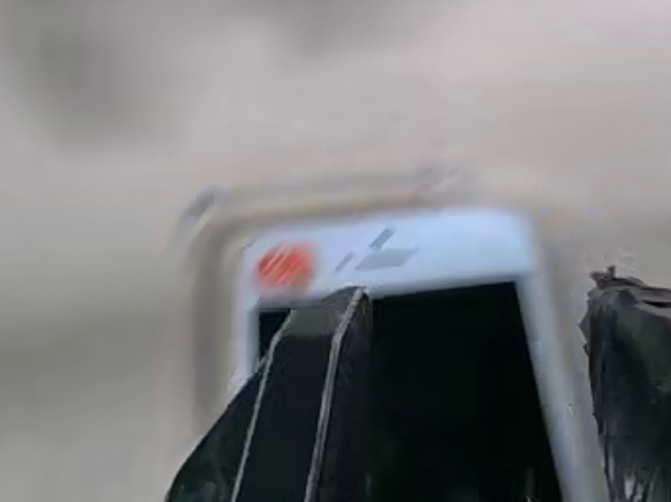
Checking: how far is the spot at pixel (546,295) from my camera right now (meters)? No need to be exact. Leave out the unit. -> 0.15
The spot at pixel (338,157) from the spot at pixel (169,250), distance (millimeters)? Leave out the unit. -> 42
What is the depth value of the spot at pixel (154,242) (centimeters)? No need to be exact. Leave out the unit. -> 17
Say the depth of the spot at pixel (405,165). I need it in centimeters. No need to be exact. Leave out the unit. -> 17
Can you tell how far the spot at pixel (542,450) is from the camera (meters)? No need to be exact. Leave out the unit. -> 0.13
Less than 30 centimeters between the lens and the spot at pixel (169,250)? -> yep
